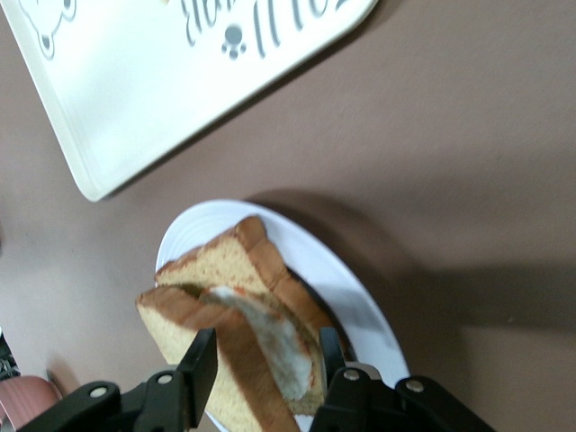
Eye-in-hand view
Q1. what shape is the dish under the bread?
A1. it's round.

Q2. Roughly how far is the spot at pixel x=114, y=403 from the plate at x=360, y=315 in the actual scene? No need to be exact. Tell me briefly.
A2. Roughly 11 cm.

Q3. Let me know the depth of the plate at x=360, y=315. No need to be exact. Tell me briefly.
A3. About 17 cm.

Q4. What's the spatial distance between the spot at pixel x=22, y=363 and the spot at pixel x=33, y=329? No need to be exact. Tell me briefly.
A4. Looks like 31 cm.

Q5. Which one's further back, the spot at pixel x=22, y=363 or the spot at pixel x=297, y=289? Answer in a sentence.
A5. The spot at pixel x=22, y=363 is more distant.

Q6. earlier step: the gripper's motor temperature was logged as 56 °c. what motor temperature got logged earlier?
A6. 56 °c

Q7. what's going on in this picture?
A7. a black gripper is reaching over a sandwich on a dish, with a tray that has animal drawings nearby on a brownish surface.

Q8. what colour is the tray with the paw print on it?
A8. it's white with grey markings.

